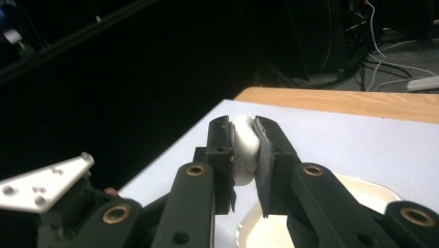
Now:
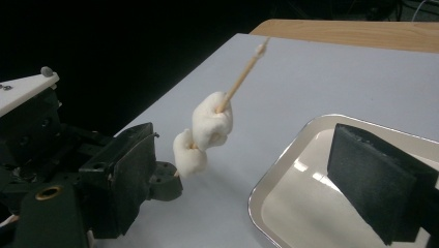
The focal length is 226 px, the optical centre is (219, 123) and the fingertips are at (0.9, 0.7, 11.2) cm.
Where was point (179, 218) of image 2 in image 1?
out of view
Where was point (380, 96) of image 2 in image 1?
[330, 148]
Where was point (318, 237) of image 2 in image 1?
out of view
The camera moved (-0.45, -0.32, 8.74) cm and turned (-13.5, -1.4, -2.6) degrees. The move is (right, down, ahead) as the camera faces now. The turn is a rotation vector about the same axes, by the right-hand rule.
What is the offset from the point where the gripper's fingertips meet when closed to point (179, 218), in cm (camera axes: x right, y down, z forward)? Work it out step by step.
In image 1: out of view, so can't triangulate
Depth ~ 26.6 cm
Right of the camera = (x - centre x) * depth / focal length = (179 - 219) * 26.6 / 226 = -4.7 cm
Down from the camera = (y - centre y) * depth / focal length = (218 - 123) * 26.6 / 226 = 11.2 cm
Offset = (right, down, depth) - fingertips = (-4.7, 11.2, 26.6) - (0.9, 0.7, 11.2) = (-5.6, 10.5, 15.4) cm
Would closing now pinch that exact spot? no
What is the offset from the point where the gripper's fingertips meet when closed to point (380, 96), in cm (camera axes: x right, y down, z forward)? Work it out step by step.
In image 1: (330, 148)
Lens distortion: small
With the camera's turn undone = (330, 148) rotated by (13.5, 1.4, 2.6) degrees = (337, 100)
Shift in x = 337 - 380 = -43 px
Pixels from centre = 337 - 219 = 118 px
Depth = (focal length * move right - pixels from centre * move ahead) / shift = (226 * (-0.45) - 118 * 8.74) / (-43) = (-101.7 - 1031.32) / (-43) = -1133.02 / (-43) = 26.3 cm
Right of the camera ~ 19.0 cm
Down from the camera ~ -3.2 cm
Offset = (right, down, depth) - fingertips = (19.0, -3.2, 26.3) - (0.9, 0.7, 11.2) = (18.1, -3.9, 15.1) cm
Would closing now pinch that exact spot? no
